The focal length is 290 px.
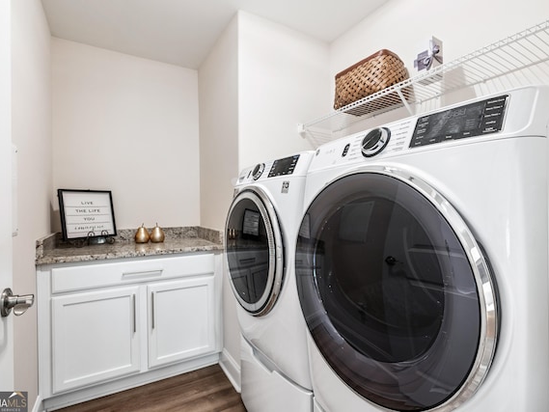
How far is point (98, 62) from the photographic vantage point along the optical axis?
89.9 inches

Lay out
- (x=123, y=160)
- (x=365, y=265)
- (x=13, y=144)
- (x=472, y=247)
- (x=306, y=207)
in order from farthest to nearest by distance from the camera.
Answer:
(x=123, y=160), (x=13, y=144), (x=306, y=207), (x=365, y=265), (x=472, y=247)

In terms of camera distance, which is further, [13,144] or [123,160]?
[123,160]

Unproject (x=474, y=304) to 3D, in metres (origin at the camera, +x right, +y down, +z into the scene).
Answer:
(0.36, 0.18, 0.52)

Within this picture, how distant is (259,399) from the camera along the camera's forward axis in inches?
51.9

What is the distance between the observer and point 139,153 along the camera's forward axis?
7.98 ft

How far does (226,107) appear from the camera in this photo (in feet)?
6.59

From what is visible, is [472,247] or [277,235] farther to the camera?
[277,235]

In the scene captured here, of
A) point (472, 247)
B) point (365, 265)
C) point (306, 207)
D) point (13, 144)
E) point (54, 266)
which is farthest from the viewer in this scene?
point (54, 266)

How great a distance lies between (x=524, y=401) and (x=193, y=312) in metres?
1.78

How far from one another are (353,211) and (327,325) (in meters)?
0.35

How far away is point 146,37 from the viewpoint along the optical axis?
2.13 m

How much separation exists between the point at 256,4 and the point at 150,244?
1.79m

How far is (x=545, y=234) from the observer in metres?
0.50

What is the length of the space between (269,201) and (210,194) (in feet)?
4.23

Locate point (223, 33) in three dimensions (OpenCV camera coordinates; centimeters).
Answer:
(-37, -124, 206)

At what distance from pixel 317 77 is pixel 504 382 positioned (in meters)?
2.06

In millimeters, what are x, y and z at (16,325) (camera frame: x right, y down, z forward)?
(-1048, 487, 1172)

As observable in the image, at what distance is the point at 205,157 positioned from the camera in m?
2.48

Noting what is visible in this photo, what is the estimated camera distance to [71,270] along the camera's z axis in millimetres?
1616

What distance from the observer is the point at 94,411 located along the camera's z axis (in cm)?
159

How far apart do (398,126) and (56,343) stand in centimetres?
197

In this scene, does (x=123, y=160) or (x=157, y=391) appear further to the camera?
(x=123, y=160)
